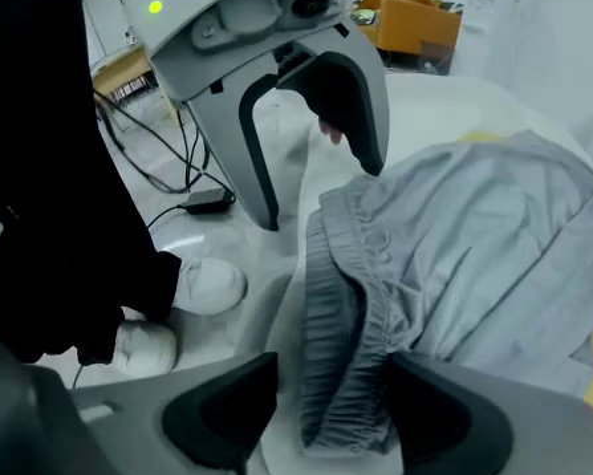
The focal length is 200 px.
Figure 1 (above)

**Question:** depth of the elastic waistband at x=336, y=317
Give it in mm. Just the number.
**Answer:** 100

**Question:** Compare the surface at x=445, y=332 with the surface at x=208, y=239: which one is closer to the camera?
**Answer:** surface at x=445, y=332

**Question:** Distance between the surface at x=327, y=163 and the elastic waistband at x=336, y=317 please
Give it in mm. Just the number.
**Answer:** 187

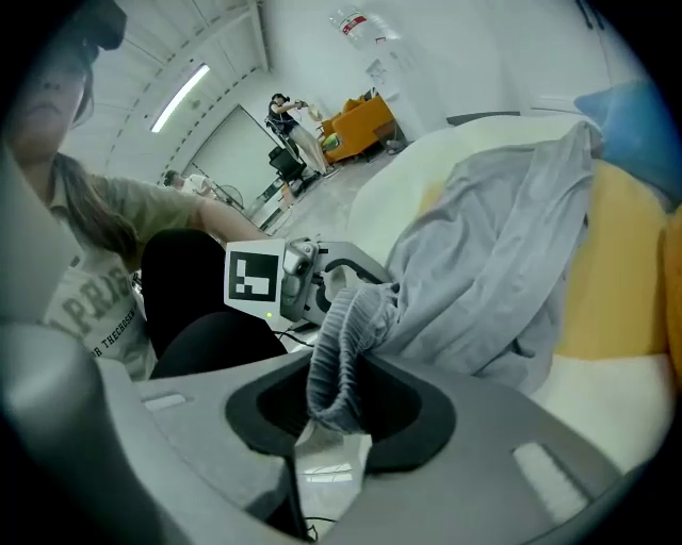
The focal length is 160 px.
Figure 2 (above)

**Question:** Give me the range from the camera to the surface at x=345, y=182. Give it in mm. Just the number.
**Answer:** 1457

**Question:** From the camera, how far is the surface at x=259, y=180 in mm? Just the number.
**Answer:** 3266

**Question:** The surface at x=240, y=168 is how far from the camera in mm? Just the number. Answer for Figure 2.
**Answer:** 3044

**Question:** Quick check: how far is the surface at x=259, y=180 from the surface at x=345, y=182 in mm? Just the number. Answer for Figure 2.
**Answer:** 3002

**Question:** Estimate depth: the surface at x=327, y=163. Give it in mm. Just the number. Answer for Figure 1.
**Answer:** 233

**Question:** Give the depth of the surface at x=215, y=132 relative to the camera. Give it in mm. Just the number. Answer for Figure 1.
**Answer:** 97

